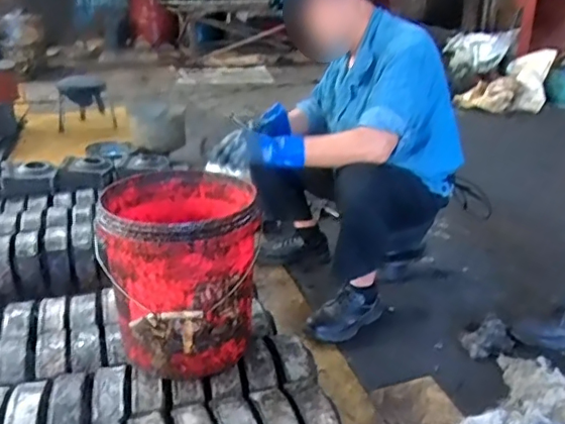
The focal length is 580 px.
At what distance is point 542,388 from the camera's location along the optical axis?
1.23 meters

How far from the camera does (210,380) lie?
1137mm

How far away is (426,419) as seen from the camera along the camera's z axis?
1.24 m

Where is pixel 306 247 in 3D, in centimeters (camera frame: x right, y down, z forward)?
(7.8, 11.8, 189.8)

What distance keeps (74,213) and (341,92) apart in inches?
36.41

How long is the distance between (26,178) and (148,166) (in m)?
0.42

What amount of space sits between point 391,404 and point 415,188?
56.5 cm

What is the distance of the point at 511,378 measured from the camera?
132.8cm

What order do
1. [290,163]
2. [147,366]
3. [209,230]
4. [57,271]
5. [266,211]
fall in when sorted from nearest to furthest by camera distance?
1. [209,230]
2. [147,366]
3. [290,163]
4. [57,271]
5. [266,211]

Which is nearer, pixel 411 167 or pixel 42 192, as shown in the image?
pixel 411 167

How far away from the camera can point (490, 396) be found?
4.268 ft

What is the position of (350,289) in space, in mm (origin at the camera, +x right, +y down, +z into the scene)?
(183, 208, 1556)

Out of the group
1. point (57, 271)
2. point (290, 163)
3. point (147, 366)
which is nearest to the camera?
point (147, 366)

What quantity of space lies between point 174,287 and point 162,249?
0.08 metres

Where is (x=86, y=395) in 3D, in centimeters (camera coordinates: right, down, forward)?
(-36.6, 34.2, 107.9)

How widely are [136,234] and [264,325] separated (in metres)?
0.40

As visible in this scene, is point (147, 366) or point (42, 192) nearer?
point (147, 366)

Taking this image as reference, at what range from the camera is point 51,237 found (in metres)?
1.68

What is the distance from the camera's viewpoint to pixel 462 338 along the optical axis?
1.48 m

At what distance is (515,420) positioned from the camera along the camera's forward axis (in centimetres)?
113.3

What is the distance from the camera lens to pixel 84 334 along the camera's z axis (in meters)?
1.25

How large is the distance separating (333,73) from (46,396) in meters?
1.21
